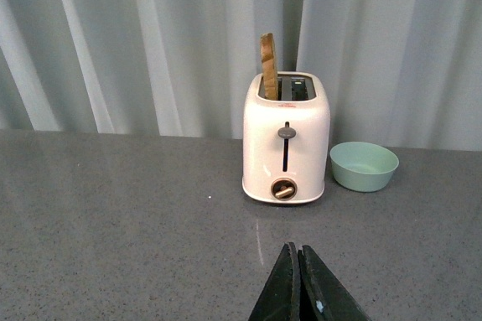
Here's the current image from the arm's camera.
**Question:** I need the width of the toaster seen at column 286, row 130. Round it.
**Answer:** Around 12 centimeters.

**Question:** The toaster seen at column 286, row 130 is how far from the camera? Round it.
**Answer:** Around 45 centimeters.

